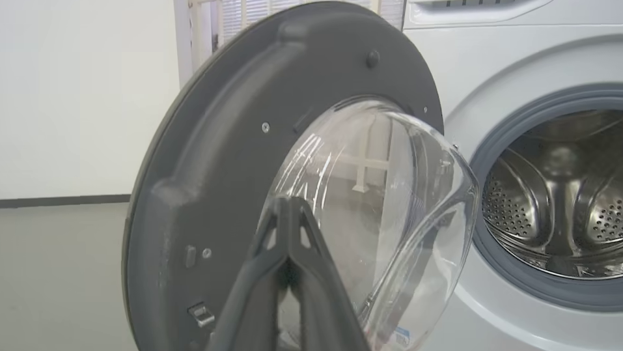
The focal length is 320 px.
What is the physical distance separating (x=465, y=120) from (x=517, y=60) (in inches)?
4.22

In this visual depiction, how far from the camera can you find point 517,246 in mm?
546

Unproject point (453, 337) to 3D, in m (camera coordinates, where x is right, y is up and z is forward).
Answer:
(0.252, -0.289, 0.598)

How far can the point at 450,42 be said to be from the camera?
475mm

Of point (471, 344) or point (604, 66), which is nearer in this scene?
point (604, 66)

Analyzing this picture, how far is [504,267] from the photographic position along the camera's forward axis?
542 millimetres

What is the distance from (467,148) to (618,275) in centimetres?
27.1

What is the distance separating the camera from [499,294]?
1.819 ft

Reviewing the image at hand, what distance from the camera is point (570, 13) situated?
1.308ft

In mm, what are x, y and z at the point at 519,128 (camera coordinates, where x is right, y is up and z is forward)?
(301, 68, 473)

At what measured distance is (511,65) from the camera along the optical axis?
1.467 feet

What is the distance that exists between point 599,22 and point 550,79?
83 mm

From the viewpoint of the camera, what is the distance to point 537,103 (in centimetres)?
45.2

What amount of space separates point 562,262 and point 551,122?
0.225 metres

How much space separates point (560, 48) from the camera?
417 mm

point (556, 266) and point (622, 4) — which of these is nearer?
point (622, 4)

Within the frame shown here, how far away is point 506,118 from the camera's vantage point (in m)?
0.477

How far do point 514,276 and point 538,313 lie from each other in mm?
67

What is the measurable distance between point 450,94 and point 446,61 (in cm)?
5.0

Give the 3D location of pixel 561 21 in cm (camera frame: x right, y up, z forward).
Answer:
(32.2, 19.8, 40.5)
